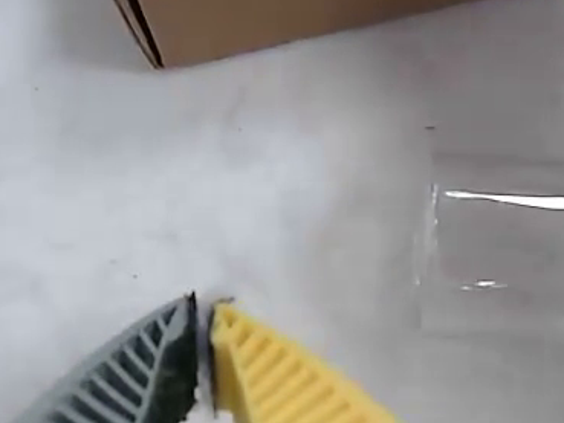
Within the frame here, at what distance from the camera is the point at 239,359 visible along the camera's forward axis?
121 millimetres

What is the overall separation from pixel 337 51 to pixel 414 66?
0.024 metres

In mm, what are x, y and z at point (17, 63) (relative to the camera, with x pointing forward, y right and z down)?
(231, -90, -50)

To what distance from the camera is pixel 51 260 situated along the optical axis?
0.648ft

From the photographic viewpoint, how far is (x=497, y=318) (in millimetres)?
173

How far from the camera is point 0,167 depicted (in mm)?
214

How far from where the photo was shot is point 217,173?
20.0cm

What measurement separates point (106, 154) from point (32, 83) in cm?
4.2

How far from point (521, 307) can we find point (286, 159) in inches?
2.93

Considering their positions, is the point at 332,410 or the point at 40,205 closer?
the point at 332,410

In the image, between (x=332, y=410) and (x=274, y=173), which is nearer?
(x=332, y=410)

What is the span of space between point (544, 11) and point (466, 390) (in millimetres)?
116

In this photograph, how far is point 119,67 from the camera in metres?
0.223

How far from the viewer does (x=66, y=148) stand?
0.213 m

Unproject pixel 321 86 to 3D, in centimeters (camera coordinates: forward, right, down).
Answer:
(20.9, 1.2, -3.8)

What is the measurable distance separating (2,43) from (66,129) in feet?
0.158

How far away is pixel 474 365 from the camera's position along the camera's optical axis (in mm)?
172

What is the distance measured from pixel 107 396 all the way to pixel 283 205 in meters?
0.097

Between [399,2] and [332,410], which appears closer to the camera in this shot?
[332,410]

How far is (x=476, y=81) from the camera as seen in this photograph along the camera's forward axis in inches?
8.02

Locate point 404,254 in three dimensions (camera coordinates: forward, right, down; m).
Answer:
(0.184, 0.032, 0.011)
